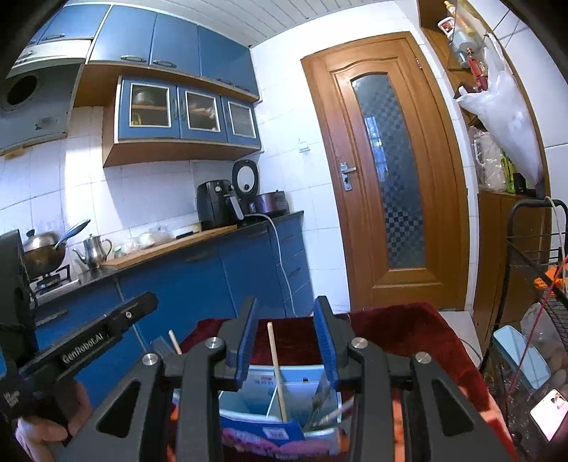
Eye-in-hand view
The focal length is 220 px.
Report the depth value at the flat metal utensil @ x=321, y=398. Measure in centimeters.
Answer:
~18.0cm
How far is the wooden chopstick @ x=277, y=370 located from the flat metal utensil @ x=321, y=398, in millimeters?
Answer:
~56mm
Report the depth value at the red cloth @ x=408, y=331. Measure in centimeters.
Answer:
~33.6cm
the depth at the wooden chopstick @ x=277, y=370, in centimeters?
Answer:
~19.6cm
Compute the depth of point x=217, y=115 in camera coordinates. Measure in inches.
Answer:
~45.8in
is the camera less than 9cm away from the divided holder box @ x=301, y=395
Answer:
No
